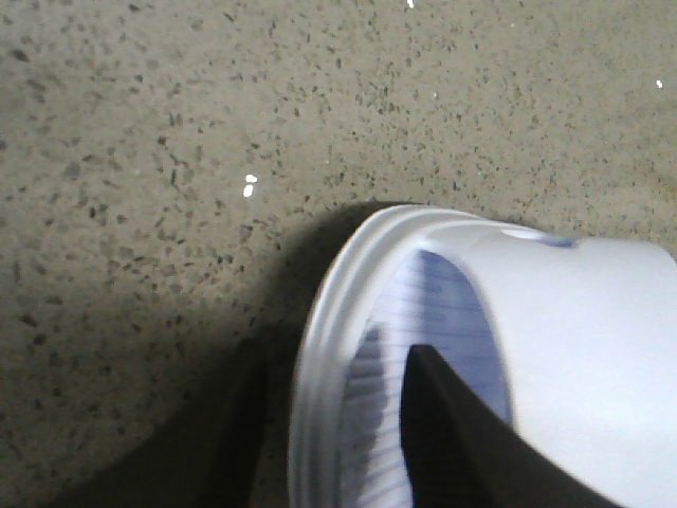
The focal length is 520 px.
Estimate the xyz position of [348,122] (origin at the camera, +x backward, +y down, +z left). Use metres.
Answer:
(-0.159, -0.034, -0.003)

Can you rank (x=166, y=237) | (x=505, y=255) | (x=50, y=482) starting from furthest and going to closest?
(x=505, y=255)
(x=166, y=237)
(x=50, y=482)

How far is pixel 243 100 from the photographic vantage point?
0.137 metres

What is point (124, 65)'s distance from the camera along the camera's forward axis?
119 millimetres

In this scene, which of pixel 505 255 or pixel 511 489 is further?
pixel 505 255

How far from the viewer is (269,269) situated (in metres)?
0.135

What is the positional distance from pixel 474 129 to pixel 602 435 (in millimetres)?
113

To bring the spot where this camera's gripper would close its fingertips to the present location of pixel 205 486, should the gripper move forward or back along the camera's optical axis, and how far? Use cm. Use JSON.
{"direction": "back", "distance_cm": 5.3}

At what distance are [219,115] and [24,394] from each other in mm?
74

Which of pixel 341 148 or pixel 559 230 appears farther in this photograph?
pixel 559 230

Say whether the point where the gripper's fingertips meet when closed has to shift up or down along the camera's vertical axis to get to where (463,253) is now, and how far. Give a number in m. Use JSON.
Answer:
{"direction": "up", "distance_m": 0.028}

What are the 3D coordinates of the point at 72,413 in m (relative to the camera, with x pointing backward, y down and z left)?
(-0.103, 0.035, 0.052)

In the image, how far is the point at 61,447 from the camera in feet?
0.333

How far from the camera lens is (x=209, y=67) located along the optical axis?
0.132 m

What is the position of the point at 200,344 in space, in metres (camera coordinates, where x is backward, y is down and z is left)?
(-0.121, 0.026, 0.032)

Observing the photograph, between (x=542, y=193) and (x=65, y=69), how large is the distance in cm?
18.4

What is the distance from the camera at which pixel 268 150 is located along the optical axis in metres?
0.140

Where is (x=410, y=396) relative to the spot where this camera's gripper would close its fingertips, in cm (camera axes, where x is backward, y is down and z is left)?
(1.0, 0.0, -1.5)

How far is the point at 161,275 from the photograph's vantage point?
4.63 inches

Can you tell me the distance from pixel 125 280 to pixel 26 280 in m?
0.018

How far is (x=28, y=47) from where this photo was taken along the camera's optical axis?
0.107 metres

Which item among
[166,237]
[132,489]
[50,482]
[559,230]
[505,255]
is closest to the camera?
[132,489]

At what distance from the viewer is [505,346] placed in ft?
0.406

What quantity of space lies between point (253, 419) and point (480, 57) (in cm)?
16.9

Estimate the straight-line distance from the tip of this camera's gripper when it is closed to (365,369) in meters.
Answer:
0.008

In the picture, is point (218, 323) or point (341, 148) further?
point (341, 148)

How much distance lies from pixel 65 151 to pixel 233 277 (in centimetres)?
4.6
